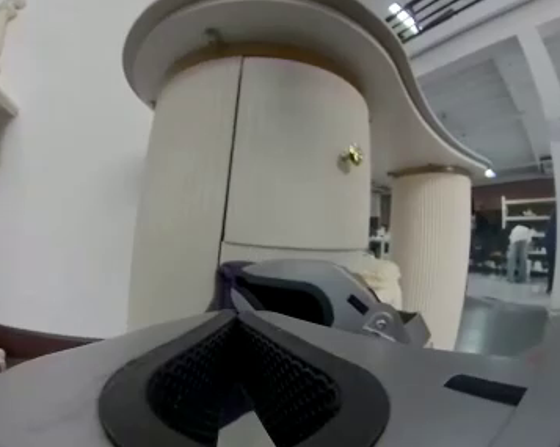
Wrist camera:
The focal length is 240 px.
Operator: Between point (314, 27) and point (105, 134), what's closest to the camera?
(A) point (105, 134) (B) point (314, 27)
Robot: B
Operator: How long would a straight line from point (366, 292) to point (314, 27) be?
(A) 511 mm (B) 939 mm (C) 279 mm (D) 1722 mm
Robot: C
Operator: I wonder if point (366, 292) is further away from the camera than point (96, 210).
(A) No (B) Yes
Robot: A
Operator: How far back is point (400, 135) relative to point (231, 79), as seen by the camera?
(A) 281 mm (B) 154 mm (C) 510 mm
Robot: A
